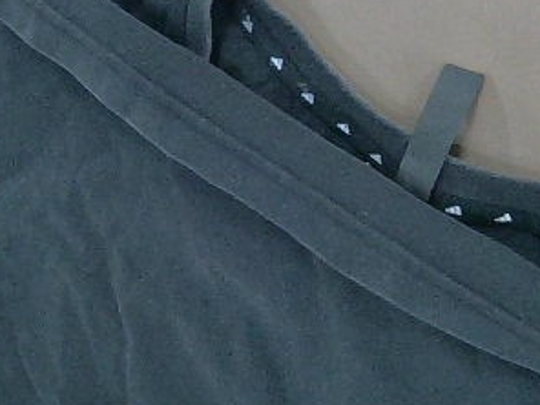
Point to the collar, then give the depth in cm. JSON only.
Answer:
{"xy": [385, 143], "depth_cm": 34.6}

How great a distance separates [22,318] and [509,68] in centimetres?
27.6

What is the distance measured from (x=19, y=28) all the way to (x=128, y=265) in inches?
5.01

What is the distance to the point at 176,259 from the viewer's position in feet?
1.31

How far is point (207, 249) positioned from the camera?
38.9 centimetres

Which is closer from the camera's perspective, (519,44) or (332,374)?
(519,44)

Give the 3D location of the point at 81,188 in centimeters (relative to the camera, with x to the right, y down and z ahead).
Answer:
(-9.3, -0.7, 41.4)

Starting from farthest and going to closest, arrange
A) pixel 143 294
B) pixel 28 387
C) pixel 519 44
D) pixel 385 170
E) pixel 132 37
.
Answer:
pixel 28 387
pixel 143 294
pixel 132 37
pixel 385 170
pixel 519 44

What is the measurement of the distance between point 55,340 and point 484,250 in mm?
228

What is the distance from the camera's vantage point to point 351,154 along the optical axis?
35.3cm

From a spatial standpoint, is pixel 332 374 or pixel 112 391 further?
pixel 112 391

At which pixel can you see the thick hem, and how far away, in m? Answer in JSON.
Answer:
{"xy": [385, 261], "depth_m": 0.348}

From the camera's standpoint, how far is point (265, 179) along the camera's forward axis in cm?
35.9

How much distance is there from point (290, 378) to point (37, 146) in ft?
0.56

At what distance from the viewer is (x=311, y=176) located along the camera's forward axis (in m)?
0.35

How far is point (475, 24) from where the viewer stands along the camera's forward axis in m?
0.33

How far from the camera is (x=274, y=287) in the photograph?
37.6 cm

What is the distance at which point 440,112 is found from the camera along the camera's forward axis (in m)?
0.34

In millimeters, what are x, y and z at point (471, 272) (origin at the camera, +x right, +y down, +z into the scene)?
(80, 28, 336)
